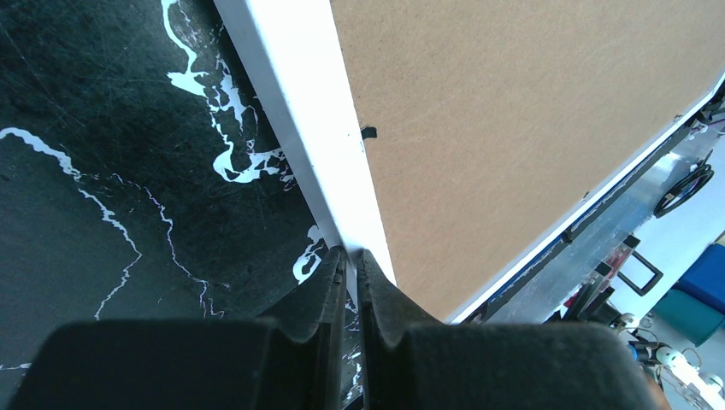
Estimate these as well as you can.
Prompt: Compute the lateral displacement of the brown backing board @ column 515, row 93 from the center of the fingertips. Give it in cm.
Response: right: 7.0 cm

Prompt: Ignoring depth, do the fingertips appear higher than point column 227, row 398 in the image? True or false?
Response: true

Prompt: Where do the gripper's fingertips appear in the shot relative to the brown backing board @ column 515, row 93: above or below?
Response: below

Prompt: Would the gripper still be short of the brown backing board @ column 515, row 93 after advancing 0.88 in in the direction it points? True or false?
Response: true

